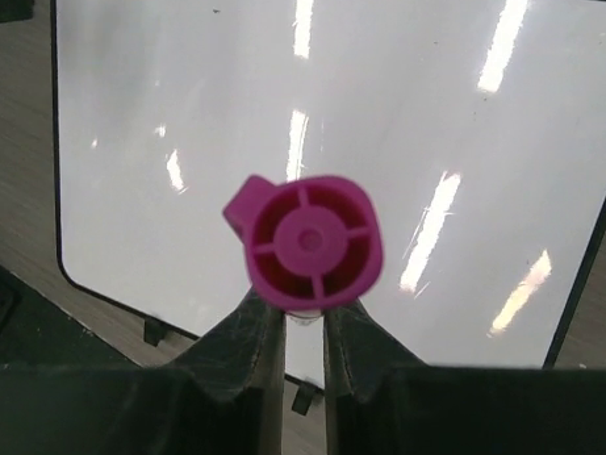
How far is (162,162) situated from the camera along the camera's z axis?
15.48 inches

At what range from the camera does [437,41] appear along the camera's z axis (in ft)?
0.928

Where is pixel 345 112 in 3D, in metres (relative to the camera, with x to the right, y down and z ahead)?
(0.026, -0.071, 0.318)

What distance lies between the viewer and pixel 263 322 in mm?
101

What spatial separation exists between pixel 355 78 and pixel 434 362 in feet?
0.634

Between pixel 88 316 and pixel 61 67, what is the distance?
23.2cm

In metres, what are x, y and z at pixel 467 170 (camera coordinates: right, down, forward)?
(0.095, -0.033, 0.296)

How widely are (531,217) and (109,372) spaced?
0.291 meters

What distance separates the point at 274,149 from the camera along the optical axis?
13.68 inches

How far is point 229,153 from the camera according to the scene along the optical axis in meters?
0.364

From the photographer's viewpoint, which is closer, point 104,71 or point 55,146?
point 104,71

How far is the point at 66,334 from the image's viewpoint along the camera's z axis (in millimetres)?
504

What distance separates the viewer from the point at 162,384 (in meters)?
0.036

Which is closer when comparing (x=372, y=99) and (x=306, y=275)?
(x=306, y=275)

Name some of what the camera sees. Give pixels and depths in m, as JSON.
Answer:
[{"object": "board", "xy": [195, 91], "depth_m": 0.361}, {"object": "magenta marker", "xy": [310, 238], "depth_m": 0.074}]

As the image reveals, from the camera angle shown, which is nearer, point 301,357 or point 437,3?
point 437,3

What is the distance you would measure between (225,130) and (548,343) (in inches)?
9.84

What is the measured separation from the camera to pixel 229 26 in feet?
1.097
